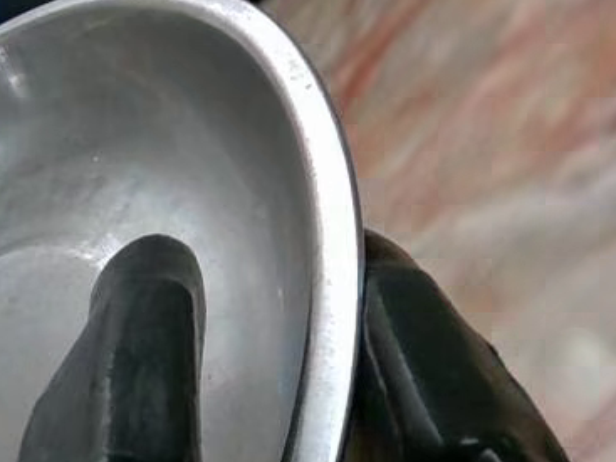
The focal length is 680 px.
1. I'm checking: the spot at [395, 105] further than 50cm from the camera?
nope
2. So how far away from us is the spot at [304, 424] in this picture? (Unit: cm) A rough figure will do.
7cm from the camera.
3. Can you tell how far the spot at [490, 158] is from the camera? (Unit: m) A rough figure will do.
Maybe 0.27m.
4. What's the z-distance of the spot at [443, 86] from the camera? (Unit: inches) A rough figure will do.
13in.
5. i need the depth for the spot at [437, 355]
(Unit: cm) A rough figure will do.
I'd say 7cm.
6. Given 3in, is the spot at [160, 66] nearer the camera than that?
nope
